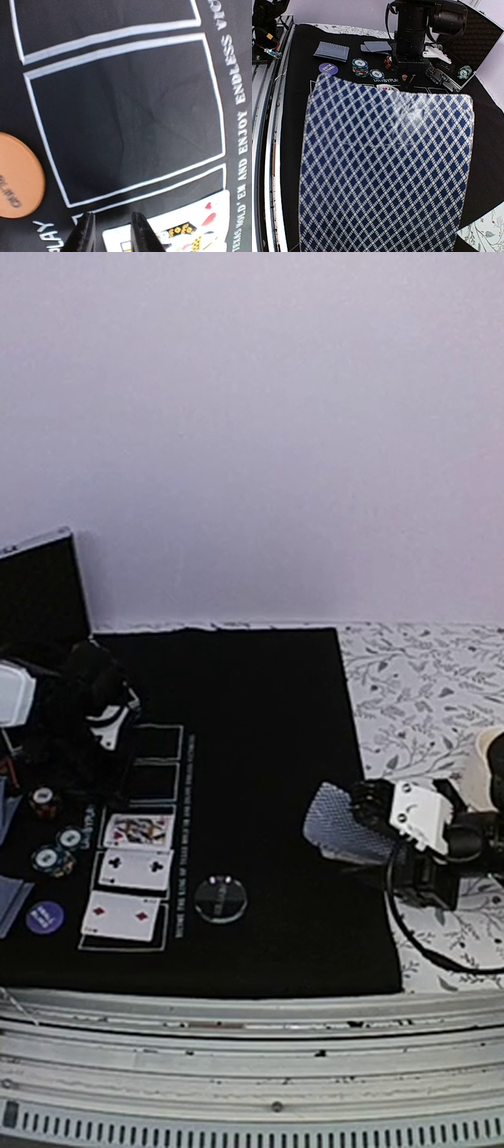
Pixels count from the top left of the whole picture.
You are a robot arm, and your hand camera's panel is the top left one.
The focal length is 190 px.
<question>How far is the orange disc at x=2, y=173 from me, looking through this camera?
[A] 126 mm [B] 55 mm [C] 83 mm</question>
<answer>[C] 83 mm</answer>
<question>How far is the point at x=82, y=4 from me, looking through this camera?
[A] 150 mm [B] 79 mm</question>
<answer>[B] 79 mm</answer>
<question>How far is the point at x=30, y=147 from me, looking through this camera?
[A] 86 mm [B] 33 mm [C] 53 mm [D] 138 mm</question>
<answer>[A] 86 mm</answer>
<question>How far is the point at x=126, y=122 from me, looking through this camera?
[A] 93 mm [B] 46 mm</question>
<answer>[A] 93 mm</answer>
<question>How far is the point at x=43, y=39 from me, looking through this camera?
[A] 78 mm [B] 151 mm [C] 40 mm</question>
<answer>[A] 78 mm</answer>
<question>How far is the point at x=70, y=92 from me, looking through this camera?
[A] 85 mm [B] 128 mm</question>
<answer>[A] 85 mm</answer>
